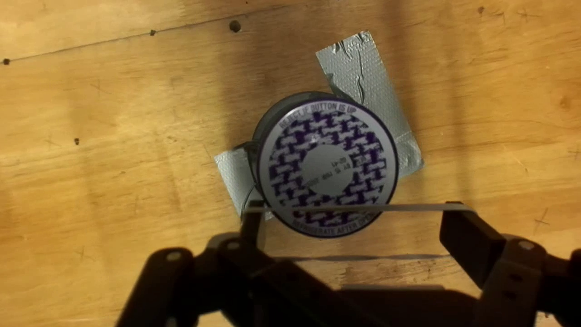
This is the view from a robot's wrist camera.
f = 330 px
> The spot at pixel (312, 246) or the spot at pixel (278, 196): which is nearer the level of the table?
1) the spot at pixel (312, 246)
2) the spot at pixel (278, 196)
1)
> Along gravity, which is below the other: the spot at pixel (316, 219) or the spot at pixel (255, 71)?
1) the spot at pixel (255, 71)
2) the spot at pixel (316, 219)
1)
